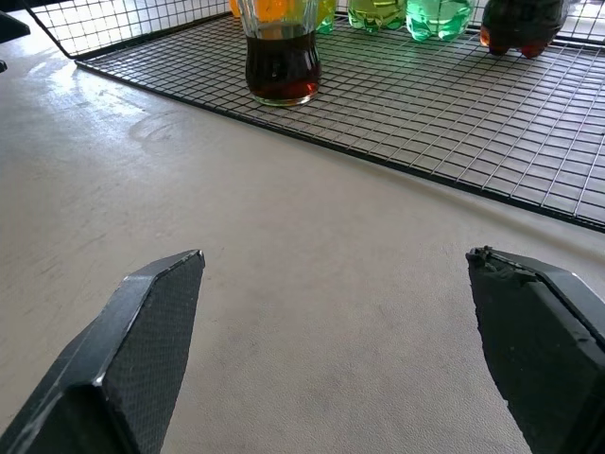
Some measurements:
**Which is more close to camera, the spot at (319,135) or the spot at (21,107)? Use a full sentence.**
Of the spot at (319,135) and the spot at (21,107), nearest the camera position is the spot at (319,135).

**Which is more close to camera, the spot at (300,400) or the spot at (411,114)? Use a full sentence.**
Of the spot at (300,400) and the spot at (411,114), nearest the camera position is the spot at (300,400).

**Which is more close to camera, the spot at (310,258) or the spot at (573,174)? Use a full sentence.**
Of the spot at (310,258) and the spot at (573,174), nearest the camera position is the spot at (310,258).

